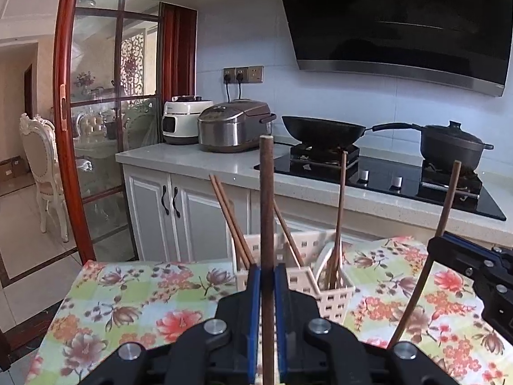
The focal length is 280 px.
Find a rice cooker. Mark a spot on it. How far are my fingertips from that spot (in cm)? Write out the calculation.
Where the fingertips would meet: at (267, 277), depth ≈ 13.1 cm
Rice cooker: at (235, 127), depth ≈ 110.8 cm
Ahead = object depth − fingertip depth = 110.8 − 13.1 = 97.7 cm
Right of the fingertips ≈ -13.2 cm
Down from the fingertips ≈ -35.1 cm
Distance = √(ahead² + right² + down²) = √(97.7² + (-13.2)² + (-35.1)²) = 104.6 cm
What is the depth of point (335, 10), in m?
0.846
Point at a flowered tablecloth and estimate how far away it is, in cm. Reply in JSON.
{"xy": [143, 314], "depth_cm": 40.0}
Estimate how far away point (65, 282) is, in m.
1.433
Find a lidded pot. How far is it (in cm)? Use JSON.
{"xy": [455, 145], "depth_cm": 67.9}
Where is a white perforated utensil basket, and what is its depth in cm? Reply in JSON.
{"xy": [305, 273], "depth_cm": 30.0}
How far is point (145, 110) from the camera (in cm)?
148.5
